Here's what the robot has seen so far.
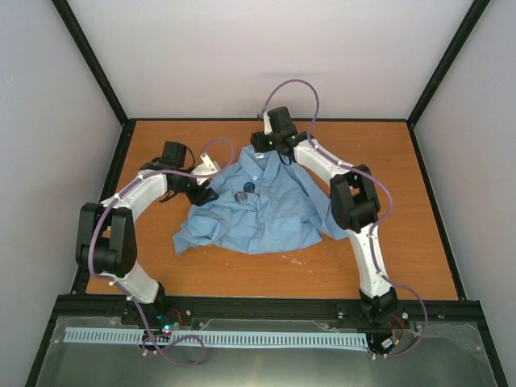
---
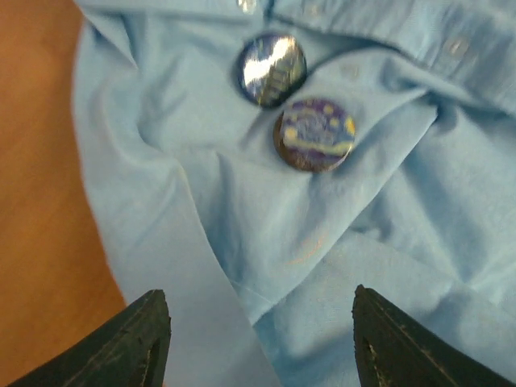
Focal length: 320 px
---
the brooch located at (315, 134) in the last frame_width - 4 centimetres
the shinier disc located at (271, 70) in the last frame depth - 19 centimetres
